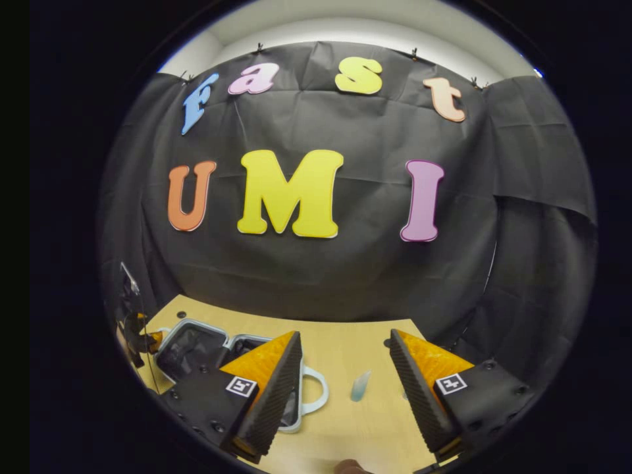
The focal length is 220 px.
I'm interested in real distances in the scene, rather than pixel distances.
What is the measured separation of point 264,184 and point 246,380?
73.1 cm

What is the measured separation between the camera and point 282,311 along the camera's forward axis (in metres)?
0.799

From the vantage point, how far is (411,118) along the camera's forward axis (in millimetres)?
658

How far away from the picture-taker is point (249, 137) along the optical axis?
0.720m

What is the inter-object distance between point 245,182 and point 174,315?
65.6 cm

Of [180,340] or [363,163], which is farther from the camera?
[363,163]

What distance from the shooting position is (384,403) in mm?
366

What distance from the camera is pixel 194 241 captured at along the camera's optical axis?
0.772m

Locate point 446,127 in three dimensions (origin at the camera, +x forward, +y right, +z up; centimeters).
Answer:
(64.8, 49.7, 52.2)

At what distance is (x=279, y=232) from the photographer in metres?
0.749

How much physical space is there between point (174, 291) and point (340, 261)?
792 millimetres

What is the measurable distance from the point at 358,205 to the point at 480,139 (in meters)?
0.700

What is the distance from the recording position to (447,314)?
2.563 feet

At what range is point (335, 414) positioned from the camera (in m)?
0.340

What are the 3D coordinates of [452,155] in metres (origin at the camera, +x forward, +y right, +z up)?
(0.662, 0.510, 0.380)

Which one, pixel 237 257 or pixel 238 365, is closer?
pixel 238 365

